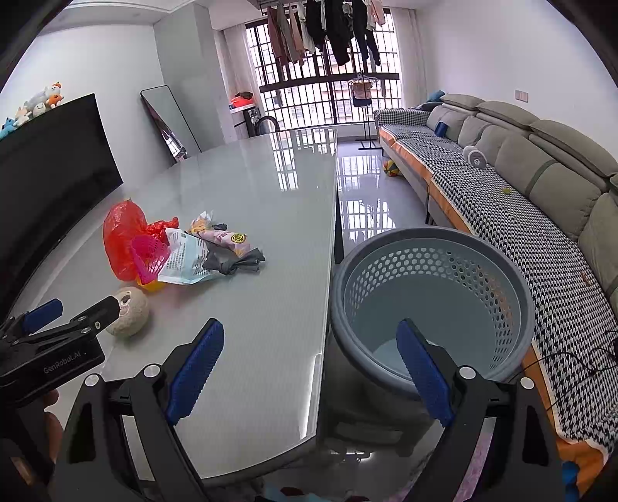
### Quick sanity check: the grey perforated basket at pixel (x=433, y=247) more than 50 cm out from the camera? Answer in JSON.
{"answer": false}

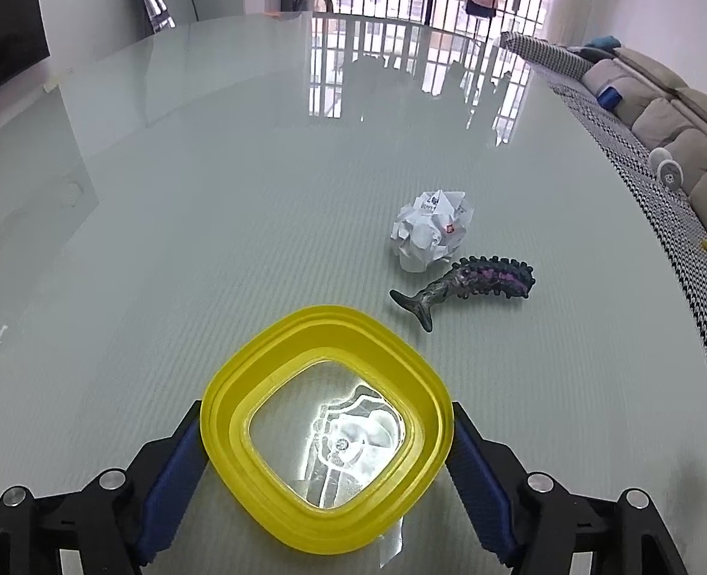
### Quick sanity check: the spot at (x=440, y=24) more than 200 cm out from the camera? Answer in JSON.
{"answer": true}

